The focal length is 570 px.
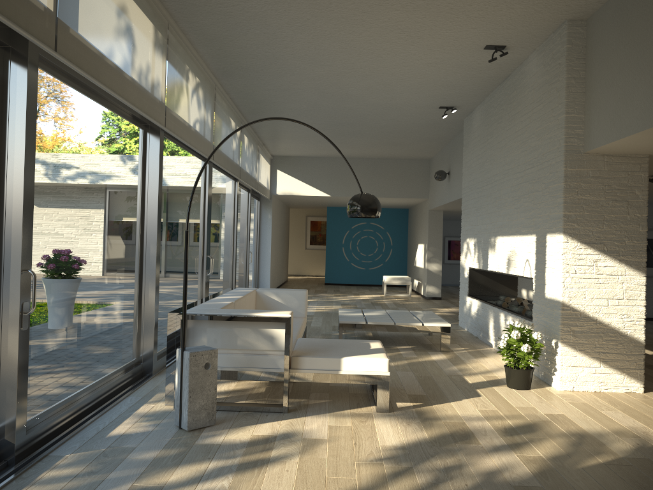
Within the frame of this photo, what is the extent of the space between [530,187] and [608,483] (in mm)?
3155

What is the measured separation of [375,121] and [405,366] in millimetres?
4466

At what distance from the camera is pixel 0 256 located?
2.86 meters

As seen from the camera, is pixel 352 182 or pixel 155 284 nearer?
pixel 155 284

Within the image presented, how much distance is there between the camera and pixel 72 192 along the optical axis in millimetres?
3482

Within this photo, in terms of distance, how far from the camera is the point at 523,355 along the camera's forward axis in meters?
4.58

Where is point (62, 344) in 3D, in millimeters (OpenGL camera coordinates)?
(-1591, -641, -3404)

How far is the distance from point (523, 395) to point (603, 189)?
5.90ft

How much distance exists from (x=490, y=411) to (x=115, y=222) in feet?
9.93

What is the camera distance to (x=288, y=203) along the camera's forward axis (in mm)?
14923

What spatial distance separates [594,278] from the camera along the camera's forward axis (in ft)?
15.2

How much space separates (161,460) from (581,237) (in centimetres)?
360

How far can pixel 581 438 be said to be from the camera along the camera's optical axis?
3.46 meters

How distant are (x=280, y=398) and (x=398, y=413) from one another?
88 cm

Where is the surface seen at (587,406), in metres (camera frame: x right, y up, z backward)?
(1.94, -1.25, -4.19)

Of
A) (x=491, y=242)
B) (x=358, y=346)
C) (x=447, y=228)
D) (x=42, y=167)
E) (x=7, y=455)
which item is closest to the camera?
(x=7, y=455)

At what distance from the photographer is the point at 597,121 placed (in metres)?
4.40

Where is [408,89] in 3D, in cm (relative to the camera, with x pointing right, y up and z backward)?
(100, 180, -687)

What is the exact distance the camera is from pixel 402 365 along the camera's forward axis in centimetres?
542

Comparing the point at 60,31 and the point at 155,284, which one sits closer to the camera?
the point at 60,31

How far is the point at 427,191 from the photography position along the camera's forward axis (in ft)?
40.5

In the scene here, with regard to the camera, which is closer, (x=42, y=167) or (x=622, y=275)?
(x=42, y=167)

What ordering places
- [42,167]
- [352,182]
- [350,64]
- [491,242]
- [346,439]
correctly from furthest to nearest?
[352,182] → [491,242] → [350,64] → [346,439] → [42,167]
